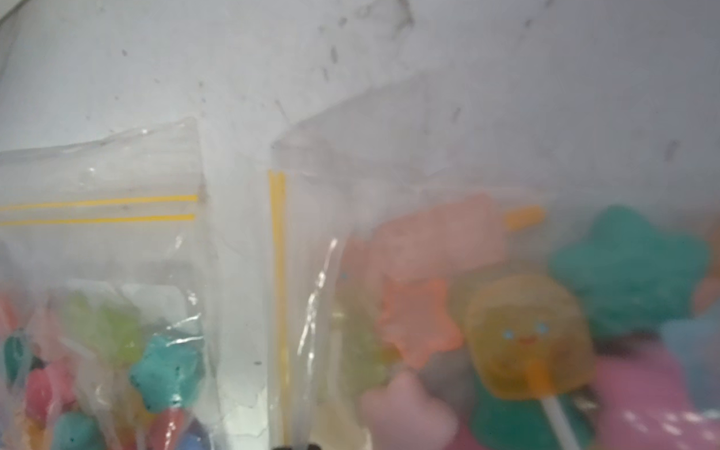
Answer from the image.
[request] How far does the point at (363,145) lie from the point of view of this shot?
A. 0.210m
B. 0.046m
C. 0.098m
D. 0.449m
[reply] C. 0.098m
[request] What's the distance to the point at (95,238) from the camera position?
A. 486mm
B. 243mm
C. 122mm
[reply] C. 122mm
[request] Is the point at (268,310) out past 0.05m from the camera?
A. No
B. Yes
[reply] B. Yes
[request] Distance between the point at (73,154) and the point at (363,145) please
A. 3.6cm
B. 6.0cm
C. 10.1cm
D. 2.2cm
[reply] C. 10.1cm
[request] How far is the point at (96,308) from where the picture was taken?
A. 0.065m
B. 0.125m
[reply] B. 0.125m
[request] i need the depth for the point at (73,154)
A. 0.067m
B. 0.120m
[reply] B. 0.120m
